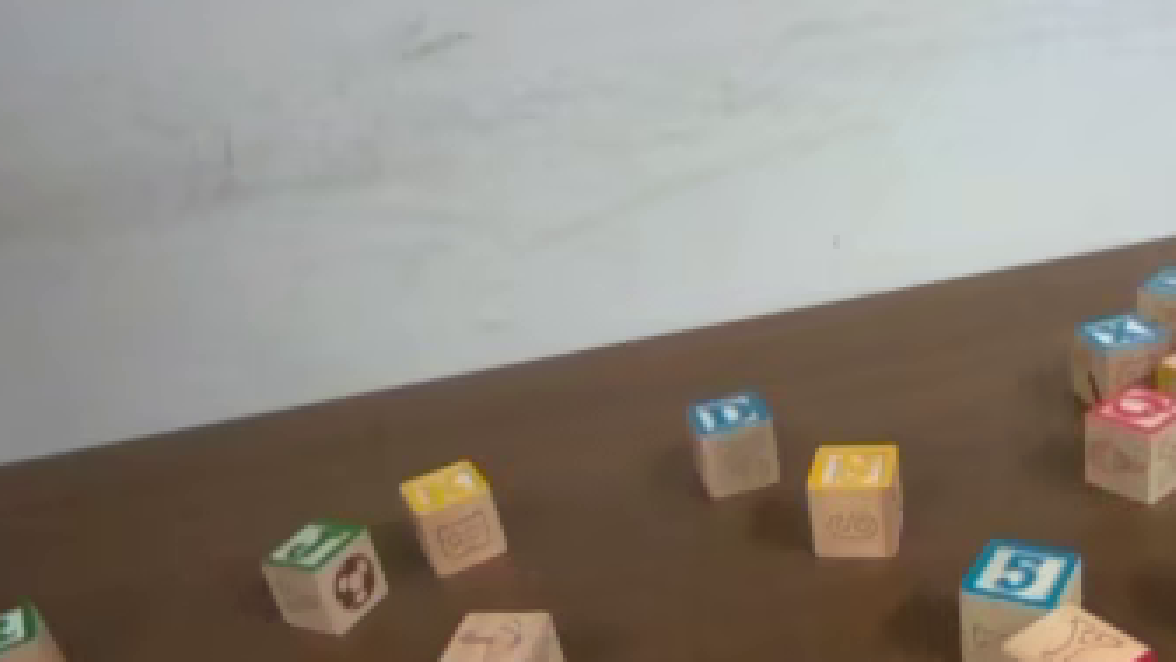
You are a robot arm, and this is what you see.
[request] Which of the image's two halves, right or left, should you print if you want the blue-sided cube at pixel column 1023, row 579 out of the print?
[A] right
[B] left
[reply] B
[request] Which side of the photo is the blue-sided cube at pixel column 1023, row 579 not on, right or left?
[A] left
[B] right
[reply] A
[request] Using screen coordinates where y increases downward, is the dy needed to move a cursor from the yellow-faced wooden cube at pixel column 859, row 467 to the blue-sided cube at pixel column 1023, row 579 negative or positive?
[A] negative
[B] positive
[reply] B
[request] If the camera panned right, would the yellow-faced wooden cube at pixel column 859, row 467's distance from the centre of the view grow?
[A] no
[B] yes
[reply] A
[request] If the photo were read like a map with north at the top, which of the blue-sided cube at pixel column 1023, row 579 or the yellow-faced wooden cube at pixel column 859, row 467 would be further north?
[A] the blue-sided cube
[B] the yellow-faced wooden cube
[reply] B
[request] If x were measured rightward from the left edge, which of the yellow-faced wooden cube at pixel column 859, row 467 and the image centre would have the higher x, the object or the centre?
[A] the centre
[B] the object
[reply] B
